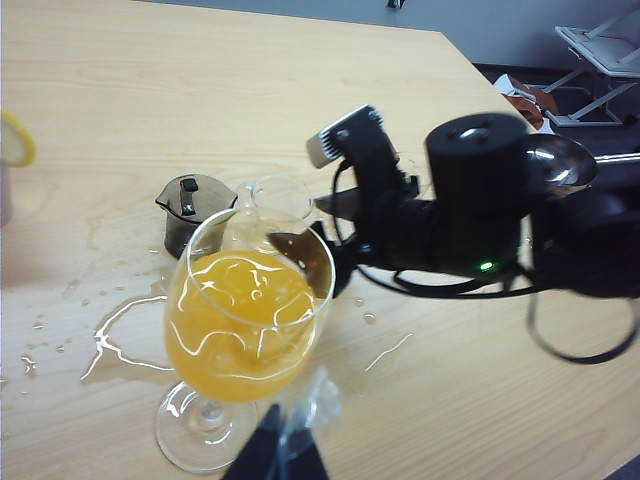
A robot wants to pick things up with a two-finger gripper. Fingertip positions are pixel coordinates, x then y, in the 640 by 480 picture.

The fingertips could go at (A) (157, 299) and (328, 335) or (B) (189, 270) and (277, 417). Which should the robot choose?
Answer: A

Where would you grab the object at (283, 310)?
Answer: [[164, 280], [327, 332]]

